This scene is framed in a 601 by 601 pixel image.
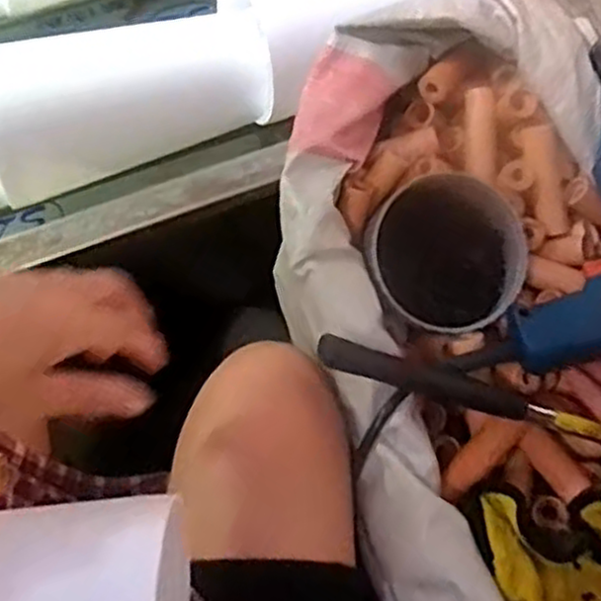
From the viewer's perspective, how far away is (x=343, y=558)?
458mm

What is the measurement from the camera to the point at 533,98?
0.53 metres

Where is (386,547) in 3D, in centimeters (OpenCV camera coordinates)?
(5.1, 14.6, 47.1)

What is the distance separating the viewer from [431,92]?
55.0 cm

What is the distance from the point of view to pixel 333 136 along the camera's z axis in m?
0.50

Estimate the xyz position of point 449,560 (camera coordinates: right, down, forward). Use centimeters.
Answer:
(8.5, 14.7, 45.1)

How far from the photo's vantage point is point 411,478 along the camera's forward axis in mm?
470

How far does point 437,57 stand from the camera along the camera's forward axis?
0.56 meters

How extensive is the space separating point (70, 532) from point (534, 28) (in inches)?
17.15

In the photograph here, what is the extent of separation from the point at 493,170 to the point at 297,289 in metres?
0.18

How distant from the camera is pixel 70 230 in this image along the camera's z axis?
1.843 feet

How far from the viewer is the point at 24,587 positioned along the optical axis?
0.32 m

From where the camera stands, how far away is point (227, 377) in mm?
485

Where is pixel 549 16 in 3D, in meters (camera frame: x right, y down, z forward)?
(0.182, -0.210, 0.547)

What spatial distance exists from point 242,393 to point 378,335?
0.09m
